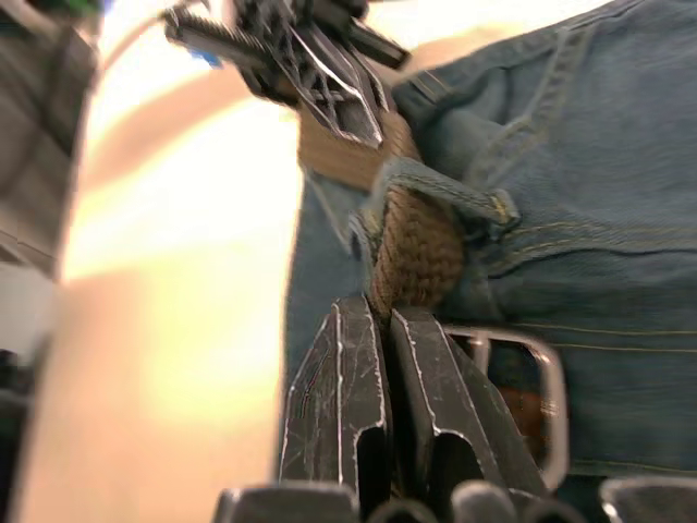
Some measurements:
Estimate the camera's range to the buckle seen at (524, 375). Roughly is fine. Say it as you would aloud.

twelve centimetres

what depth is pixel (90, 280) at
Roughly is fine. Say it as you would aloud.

twenty-six centimetres

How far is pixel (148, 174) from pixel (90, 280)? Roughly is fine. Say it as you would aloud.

eight centimetres

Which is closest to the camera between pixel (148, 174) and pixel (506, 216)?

pixel (506, 216)

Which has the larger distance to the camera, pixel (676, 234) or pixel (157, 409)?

pixel (157, 409)

